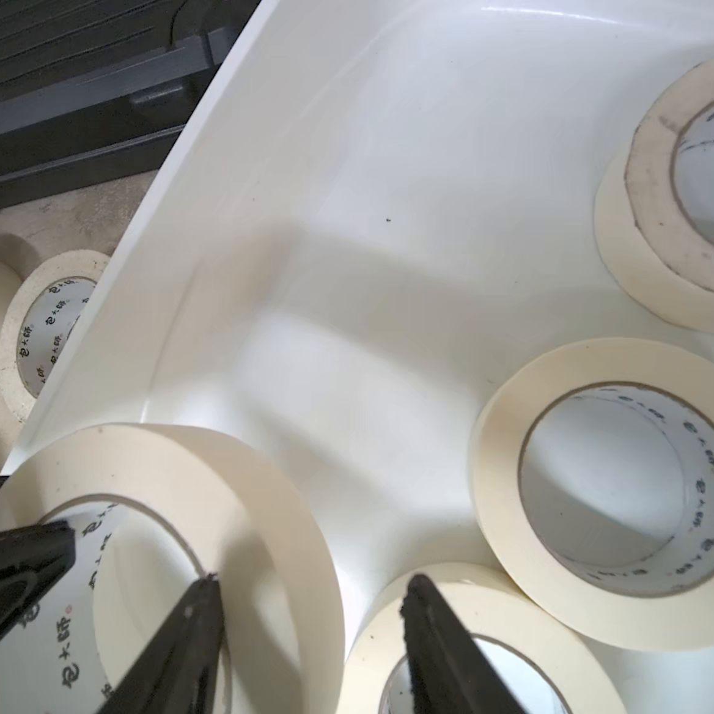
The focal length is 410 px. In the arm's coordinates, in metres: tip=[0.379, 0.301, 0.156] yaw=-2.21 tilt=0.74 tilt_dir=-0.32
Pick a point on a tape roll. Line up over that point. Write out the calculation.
Tape roll: at (637, 472)
Going straight down, the gripper lands at: (310, 601)
Error right in the image ≈ 0.125 m
Error up in the image ≈ 0.028 m
Image right, in the arm's axes = (cos(yaw), sin(yaw)) = (cos(-2.21), sin(-2.21)) = (-0.597, -0.803)
Image up, in the arm's axes = (-sin(yaw), cos(yaw)) = (0.803, -0.597)
Move = error right · image right + error up · image up = 0.125 · (-0.597, -0.803) + 0.028 · (0.803, -0.597) = (-0.052, -0.117) m
New position = tip + move = (0.379, 0.301) + (-0.052, -0.117) = (0.327, 0.184) m
Length of the move = √((-0.052)² + (-0.117)²) = 0.128 m
Lined up already (within 0.02 m)? 0.128 ≥ 0.02, so no
